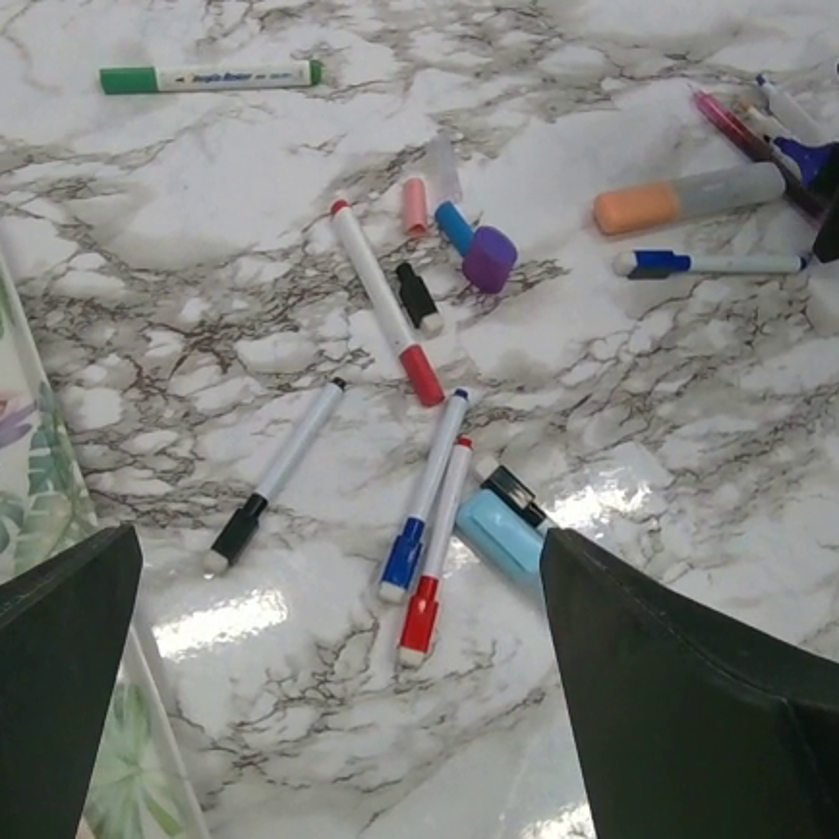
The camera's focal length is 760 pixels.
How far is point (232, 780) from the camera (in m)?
0.322
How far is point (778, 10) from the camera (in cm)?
49.2
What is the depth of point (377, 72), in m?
0.444
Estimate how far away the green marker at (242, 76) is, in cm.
42.5
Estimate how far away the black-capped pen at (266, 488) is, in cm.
36.4
